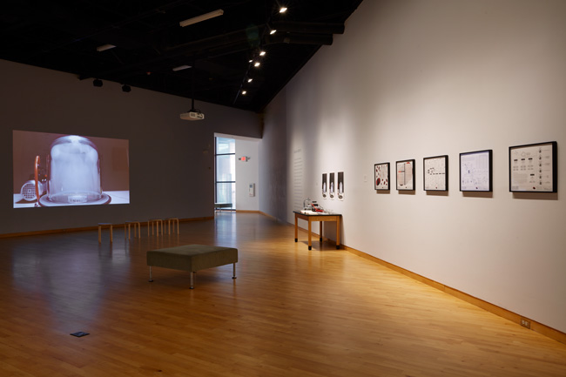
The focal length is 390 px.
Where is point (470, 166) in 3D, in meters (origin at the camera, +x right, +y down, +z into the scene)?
(2.19, -0.25, 4.56)

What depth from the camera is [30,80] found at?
1127 centimetres

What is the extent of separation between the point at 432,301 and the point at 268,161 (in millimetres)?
13784

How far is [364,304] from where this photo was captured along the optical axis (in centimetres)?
465

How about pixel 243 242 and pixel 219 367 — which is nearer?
pixel 219 367

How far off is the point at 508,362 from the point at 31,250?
919cm

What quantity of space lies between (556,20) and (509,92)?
75 cm

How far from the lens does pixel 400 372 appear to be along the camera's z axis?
2893 millimetres

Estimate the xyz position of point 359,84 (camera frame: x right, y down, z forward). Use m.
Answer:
(1.53, -2.09, 7.88)

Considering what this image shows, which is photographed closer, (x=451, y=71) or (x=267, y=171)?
(x=451, y=71)

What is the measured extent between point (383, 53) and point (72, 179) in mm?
10187

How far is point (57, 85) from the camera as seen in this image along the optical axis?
1187cm

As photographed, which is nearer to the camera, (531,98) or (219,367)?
(219,367)

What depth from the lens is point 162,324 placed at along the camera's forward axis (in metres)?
3.99

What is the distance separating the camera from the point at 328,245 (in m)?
9.41

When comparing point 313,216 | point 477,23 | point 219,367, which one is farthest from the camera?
point 313,216

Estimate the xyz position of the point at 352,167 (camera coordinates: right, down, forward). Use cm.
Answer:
(147, -44, 831)

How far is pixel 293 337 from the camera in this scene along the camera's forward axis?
3607 millimetres

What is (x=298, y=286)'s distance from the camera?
18.1 ft

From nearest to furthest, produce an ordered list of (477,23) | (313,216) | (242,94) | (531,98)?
(531,98)
(477,23)
(313,216)
(242,94)

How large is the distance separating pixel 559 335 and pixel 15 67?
13.3 meters

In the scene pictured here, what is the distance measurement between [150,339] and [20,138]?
1014 cm

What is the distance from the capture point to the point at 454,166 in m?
4.90
